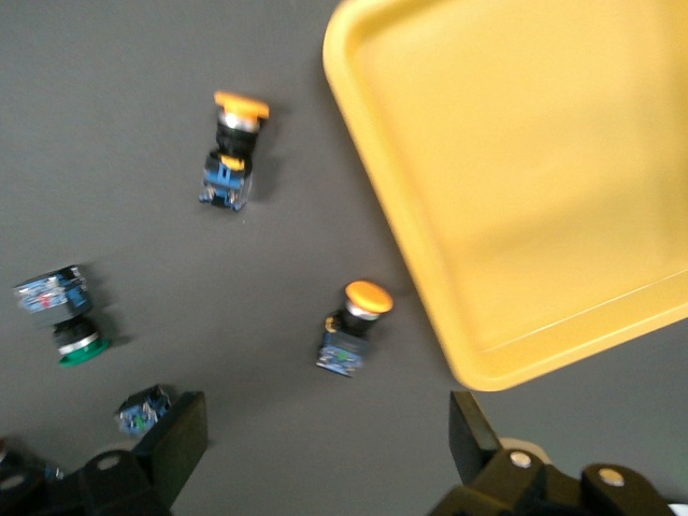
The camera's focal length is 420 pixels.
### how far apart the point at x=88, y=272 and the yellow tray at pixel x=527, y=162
Roughly 37.5 cm

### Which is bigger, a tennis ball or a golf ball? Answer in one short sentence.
A tennis ball is bigger than a golf ball.

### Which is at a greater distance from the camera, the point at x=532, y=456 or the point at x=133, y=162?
The point at x=133, y=162

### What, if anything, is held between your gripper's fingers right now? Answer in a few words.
Nothing

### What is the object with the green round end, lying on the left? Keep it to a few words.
A push-button switch

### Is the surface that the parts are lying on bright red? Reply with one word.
Grey

